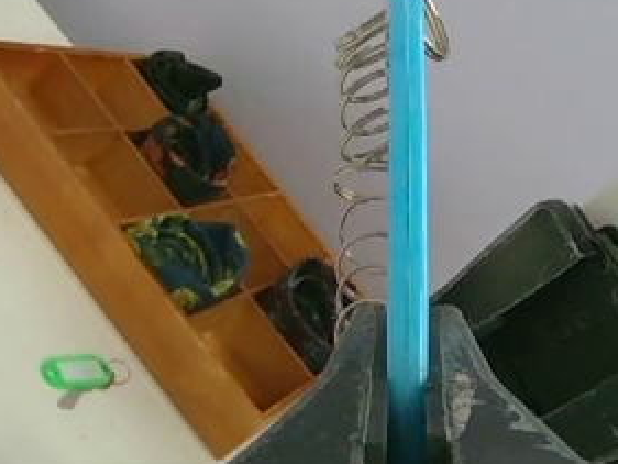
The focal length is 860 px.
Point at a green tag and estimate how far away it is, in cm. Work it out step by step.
Location: (84, 372)
Edge pixels: (40, 372), (113, 372)
Size in the image = 113 − 40 = 73 px
Physical size ≈ 4.7 cm
Distance from the camera = focal length × physical size ÷ size in the image = 860 × 4.7 ÷ 73 = 55.4 cm
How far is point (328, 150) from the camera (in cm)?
83.5
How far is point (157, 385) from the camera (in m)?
0.591
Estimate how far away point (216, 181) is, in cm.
70.4
